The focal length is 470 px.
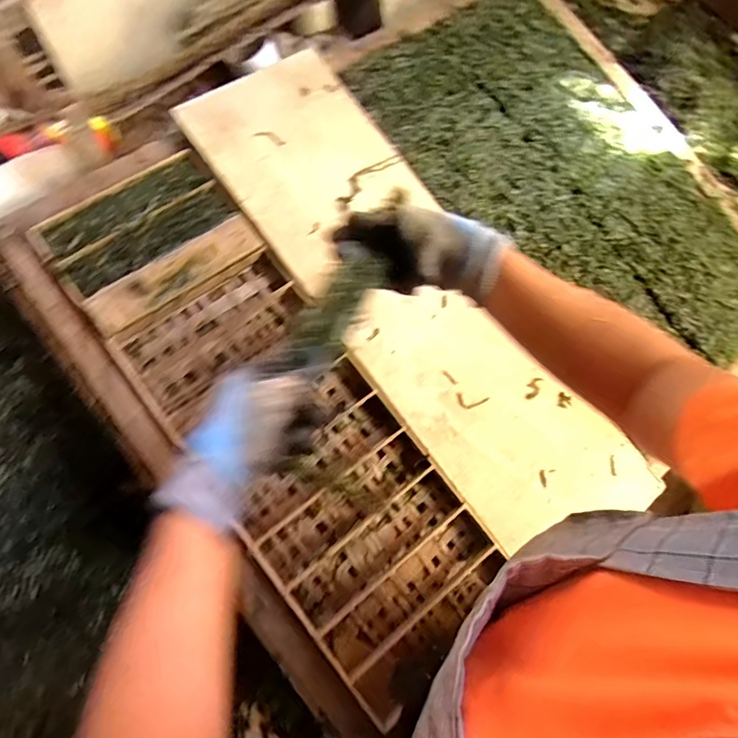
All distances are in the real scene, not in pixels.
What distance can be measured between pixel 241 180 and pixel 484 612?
0.582 meters

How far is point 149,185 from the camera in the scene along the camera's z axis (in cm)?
60.8

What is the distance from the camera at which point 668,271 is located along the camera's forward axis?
0.749 metres

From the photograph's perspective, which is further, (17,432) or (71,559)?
(17,432)

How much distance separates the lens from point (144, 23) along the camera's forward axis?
0.712 meters

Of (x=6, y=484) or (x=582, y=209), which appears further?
(x=582, y=209)

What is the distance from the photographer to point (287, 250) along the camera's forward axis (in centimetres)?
61.4

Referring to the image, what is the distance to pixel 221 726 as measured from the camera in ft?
0.848

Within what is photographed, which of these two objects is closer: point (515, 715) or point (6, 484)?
point (515, 715)

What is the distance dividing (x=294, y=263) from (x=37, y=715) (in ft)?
1.792

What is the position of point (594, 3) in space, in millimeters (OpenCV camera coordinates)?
(495, -803, 1040)

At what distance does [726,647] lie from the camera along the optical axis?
7.46 inches

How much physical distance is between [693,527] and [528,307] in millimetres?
228

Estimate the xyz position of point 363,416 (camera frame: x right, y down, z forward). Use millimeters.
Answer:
(-8, 63, 617)

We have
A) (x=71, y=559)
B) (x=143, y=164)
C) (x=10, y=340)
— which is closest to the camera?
(x=71, y=559)

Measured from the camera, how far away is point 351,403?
60.8cm

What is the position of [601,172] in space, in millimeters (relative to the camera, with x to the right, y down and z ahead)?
(374, -317, 764)

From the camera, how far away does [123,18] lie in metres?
0.687

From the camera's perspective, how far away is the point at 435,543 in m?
0.586

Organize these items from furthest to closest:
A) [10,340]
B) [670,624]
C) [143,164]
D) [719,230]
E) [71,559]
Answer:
1. [719,230]
2. [10,340]
3. [143,164]
4. [71,559]
5. [670,624]

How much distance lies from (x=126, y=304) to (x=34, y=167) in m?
0.237

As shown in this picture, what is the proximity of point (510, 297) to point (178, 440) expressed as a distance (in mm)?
402

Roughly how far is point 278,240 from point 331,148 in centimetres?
16.8
